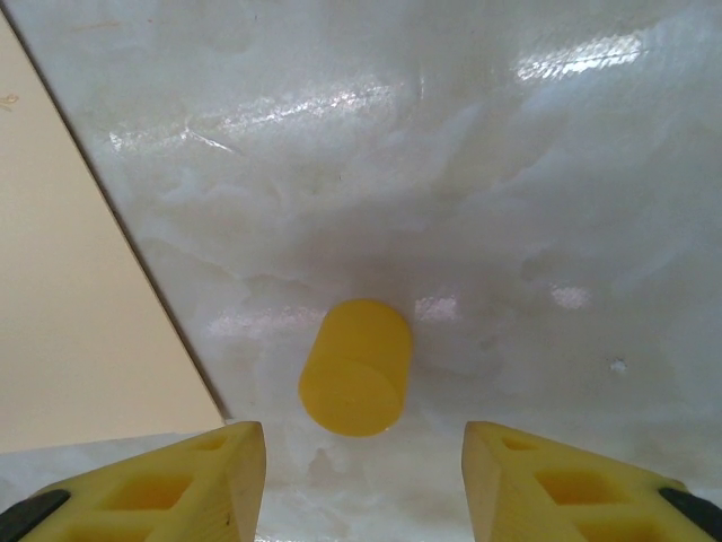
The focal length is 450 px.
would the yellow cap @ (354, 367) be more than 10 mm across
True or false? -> True.
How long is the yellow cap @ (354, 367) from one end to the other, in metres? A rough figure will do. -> 0.03 m.
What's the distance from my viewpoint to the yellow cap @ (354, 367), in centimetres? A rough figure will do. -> 10 cm.
